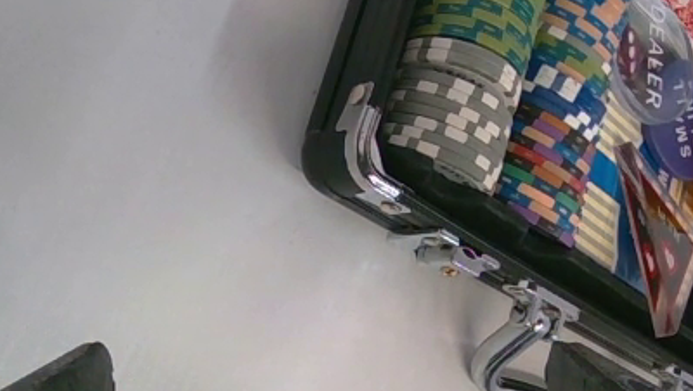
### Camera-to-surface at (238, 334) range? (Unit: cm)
20.6 cm

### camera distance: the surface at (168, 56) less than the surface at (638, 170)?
yep

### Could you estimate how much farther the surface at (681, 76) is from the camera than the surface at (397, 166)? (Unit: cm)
10.3 cm

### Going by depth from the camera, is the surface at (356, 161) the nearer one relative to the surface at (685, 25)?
yep

